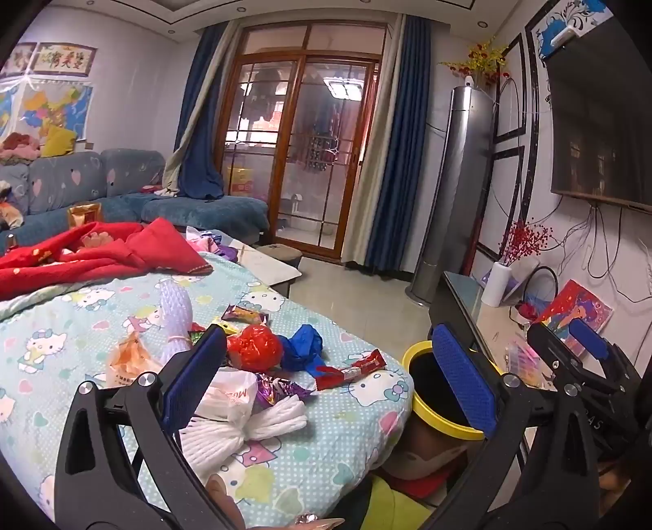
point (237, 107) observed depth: 239.5 cm
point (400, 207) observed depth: 203.9 cm
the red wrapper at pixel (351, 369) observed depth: 31.2 cm
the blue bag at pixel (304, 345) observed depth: 32.6 cm
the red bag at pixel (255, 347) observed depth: 27.4 cm
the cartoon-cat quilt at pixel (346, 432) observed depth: 22.8 cm
